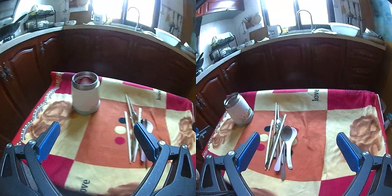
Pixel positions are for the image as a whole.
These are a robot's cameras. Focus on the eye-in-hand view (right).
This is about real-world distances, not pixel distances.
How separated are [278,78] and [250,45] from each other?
56.0 cm

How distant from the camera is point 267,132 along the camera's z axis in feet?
1.07

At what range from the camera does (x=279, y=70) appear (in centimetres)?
107.2

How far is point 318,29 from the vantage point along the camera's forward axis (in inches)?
28.68

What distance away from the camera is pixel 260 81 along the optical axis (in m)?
1.23

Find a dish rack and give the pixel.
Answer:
[222, 46]

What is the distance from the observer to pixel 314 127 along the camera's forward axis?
311mm

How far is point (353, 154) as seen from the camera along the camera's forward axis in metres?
0.06

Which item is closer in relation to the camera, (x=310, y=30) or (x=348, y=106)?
(x=348, y=106)

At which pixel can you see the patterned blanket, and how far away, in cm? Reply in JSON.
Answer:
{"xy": [311, 136], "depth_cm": 28.8}

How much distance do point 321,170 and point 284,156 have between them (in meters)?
0.12

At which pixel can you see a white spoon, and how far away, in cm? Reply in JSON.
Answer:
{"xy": [289, 151], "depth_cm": 24.9}

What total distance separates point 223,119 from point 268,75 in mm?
833

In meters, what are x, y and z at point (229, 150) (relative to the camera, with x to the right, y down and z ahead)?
(-0.269, 0.204, 0.268)

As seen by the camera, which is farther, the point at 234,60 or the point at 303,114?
the point at 234,60

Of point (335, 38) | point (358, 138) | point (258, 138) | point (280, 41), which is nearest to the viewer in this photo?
point (258, 138)

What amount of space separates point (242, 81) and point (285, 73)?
0.57m

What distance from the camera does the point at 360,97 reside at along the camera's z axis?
32.6 centimetres

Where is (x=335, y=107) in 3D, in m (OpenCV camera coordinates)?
(0.165, 0.037, 0.339)

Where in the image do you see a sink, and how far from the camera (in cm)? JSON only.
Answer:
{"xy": [303, 30], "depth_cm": 112.6}

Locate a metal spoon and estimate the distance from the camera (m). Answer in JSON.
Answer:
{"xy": [286, 133], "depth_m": 0.293}

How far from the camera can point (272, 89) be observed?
4.212 feet
